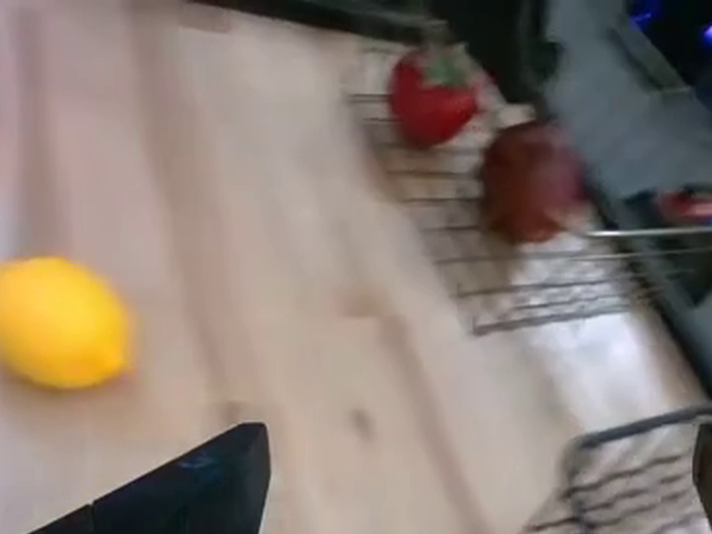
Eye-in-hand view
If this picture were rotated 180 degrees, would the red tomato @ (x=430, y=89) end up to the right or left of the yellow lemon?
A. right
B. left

B.

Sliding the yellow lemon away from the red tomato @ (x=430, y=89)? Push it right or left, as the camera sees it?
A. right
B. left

B.

